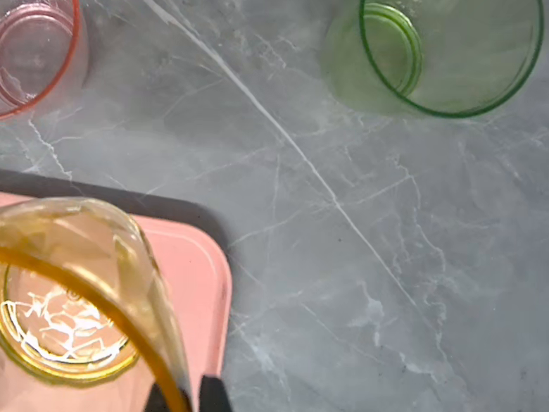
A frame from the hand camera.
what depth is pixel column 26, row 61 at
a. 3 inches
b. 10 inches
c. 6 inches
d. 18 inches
b

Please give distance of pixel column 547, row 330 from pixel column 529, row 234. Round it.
2 inches

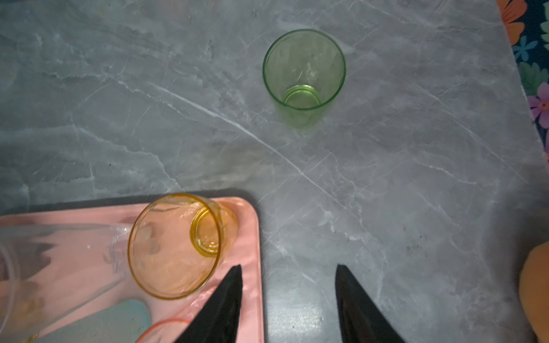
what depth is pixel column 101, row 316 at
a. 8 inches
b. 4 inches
a

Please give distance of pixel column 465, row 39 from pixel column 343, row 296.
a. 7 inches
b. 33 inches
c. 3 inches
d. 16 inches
d

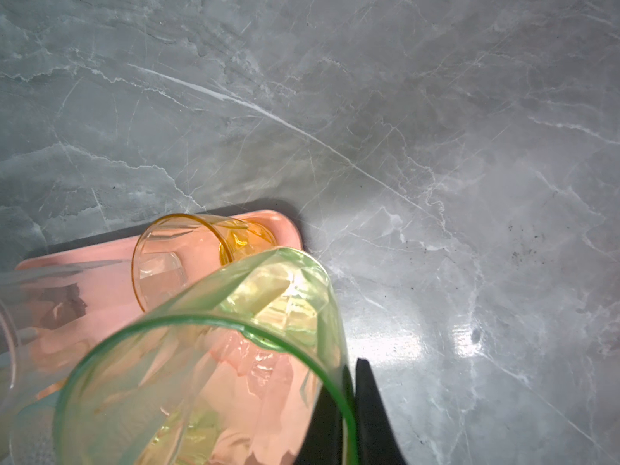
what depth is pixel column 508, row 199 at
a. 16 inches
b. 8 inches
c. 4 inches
b

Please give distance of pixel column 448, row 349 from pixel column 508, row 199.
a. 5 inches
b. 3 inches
a

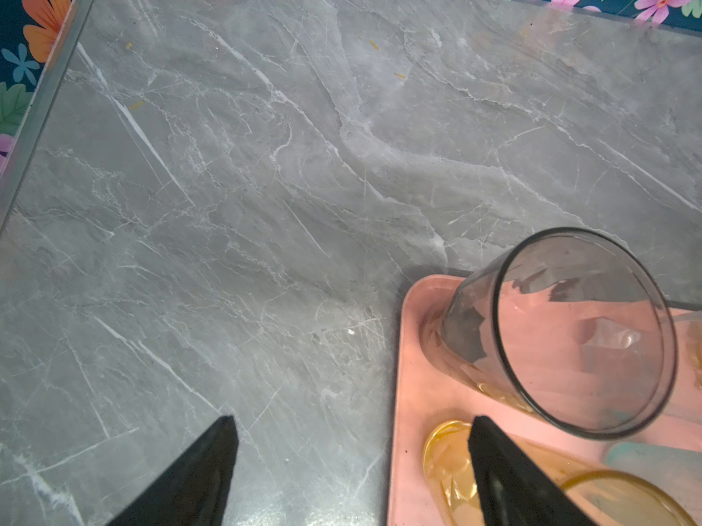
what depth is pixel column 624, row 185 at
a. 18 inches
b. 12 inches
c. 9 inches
b

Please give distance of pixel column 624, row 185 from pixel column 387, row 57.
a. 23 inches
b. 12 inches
b

